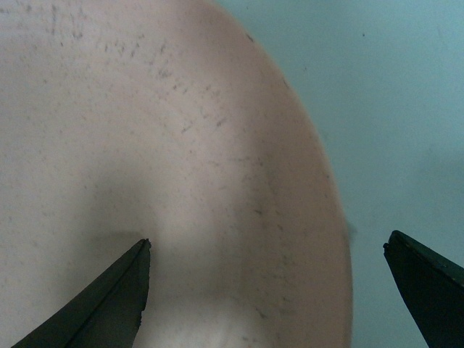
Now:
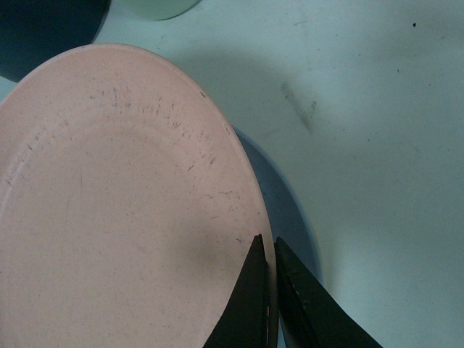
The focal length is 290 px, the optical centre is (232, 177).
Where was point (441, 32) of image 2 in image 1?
out of view
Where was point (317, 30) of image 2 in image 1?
out of view
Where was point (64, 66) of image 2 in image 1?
out of view
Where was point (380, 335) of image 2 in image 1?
out of view
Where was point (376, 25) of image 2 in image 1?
out of view
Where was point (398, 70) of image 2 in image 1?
out of view
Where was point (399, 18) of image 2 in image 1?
out of view
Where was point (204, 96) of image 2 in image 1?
moved
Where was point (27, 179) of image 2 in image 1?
out of view
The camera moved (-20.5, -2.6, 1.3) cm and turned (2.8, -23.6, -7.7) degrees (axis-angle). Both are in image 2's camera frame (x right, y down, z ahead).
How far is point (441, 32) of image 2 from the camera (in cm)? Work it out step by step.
In image 1: out of view, so can't triangulate
Depth: about 17.2 cm
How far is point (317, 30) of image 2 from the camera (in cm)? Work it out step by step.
In image 1: out of view, so can't triangulate
Depth: about 20.5 cm
